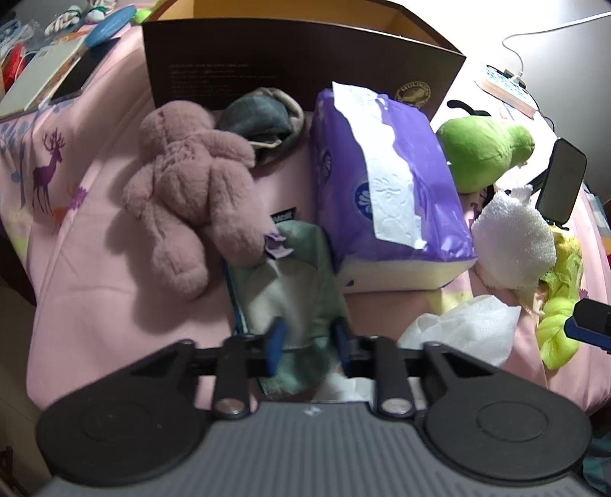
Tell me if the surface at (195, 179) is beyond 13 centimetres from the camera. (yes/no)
yes
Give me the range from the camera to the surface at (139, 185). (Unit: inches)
6.5 inches
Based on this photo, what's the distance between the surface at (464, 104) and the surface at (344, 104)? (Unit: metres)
0.158 metres
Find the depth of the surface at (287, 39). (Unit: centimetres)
18.8 centimetres
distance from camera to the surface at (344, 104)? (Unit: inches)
7.4 inches
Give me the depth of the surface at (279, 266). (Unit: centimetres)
17.4 centimetres
